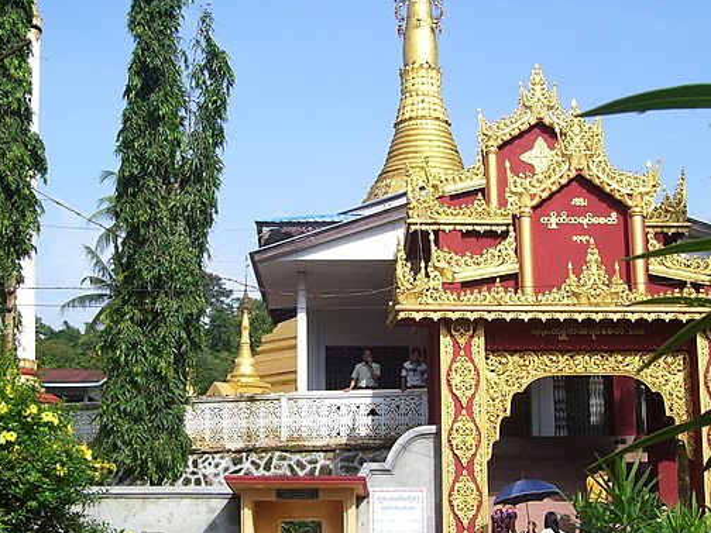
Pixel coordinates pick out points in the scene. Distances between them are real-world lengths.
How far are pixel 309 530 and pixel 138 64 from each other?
784 centimetres

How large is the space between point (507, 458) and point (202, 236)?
6512mm

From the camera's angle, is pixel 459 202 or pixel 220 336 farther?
pixel 220 336

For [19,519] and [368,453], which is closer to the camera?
[19,519]

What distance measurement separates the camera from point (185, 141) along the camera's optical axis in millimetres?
17710

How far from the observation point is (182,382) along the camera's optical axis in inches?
667

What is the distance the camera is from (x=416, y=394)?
1736 cm

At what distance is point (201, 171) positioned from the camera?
17736 millimetres

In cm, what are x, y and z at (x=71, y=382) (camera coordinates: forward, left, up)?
(3385, 893, -365)

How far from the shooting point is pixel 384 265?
2014cm

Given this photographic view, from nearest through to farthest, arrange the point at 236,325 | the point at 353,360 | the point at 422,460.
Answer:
the point at 422,460, the point at 353,360, the point at 236,325

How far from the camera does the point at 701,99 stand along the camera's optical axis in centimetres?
190

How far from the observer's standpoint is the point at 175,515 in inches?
554

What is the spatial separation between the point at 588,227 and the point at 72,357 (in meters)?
36.1

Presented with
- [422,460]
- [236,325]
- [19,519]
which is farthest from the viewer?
[236,325]

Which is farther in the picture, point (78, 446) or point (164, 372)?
point (164, 372)

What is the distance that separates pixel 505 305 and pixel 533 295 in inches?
18.0

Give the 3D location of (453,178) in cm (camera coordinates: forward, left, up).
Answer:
(1671, -148, 133)

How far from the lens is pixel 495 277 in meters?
15.3

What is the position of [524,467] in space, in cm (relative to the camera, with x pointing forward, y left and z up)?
(1881, -289, -346)

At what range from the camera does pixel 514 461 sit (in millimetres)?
18913

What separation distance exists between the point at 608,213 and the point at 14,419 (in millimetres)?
10171

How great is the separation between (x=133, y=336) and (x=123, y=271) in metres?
1.06
